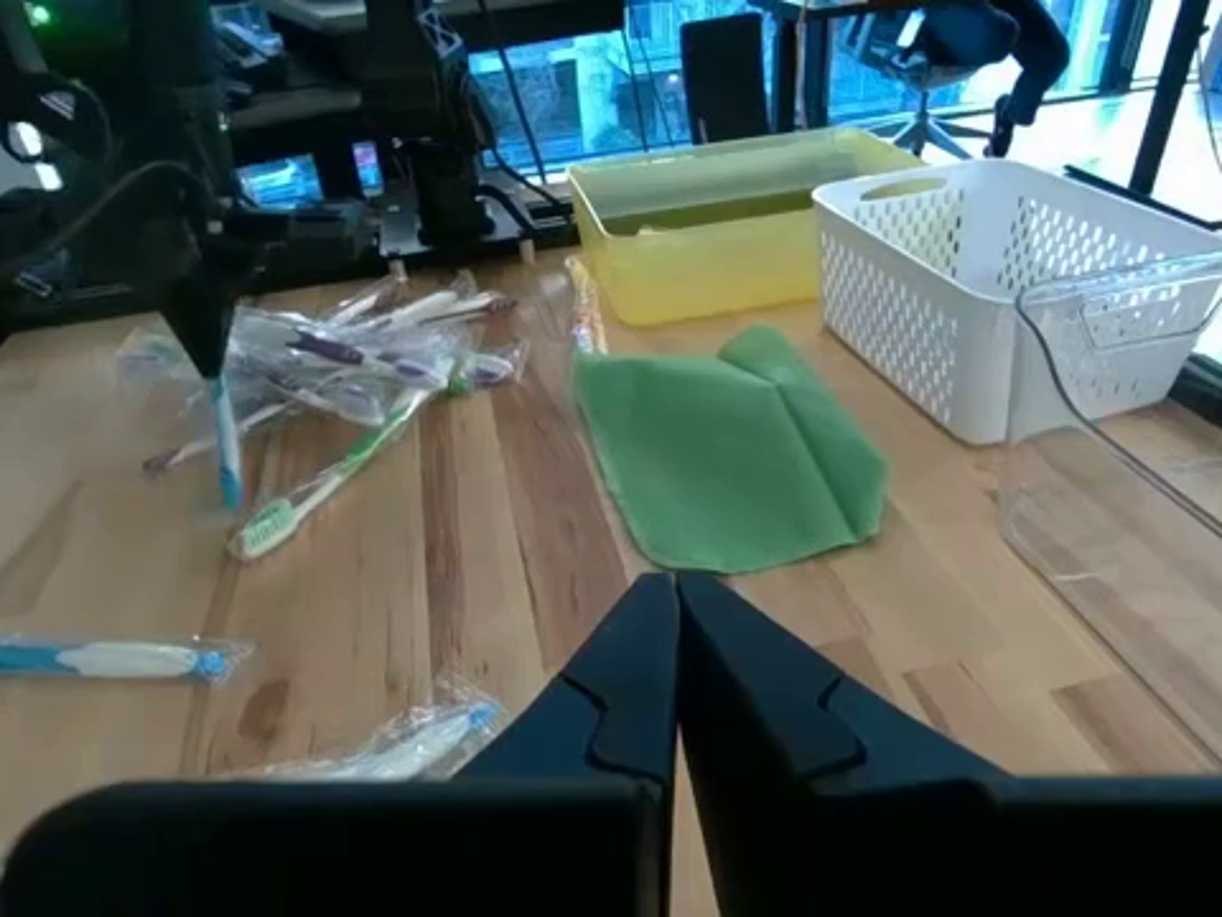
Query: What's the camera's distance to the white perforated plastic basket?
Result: Estimated at 21.7 in.
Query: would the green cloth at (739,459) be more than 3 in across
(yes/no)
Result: Yes
